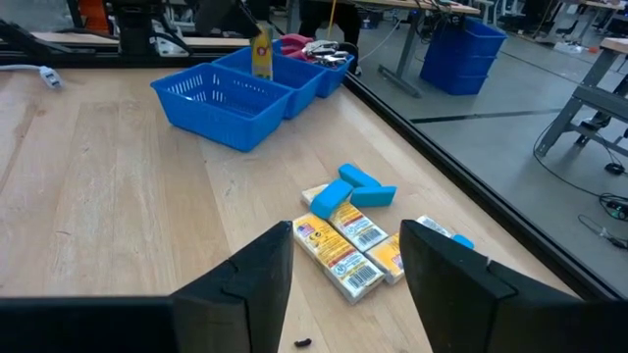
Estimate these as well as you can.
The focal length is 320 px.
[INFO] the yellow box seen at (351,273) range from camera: 27 centimeters
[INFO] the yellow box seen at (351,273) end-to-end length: 9 centimeters
